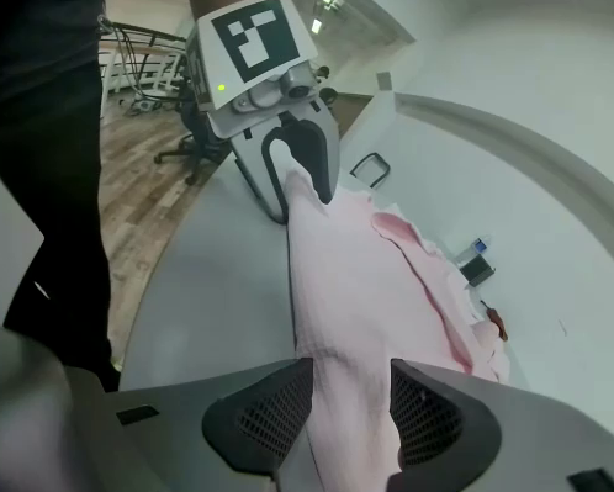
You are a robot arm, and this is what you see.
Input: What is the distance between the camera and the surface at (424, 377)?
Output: Its depth is about 6.2 centimeters.
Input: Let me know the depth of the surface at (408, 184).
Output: About 119.8 centimeters from the camera.
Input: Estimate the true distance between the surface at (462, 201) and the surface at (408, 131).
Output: Approximately 96.1 centimeters.
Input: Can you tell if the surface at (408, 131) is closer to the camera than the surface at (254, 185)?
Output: Nope.
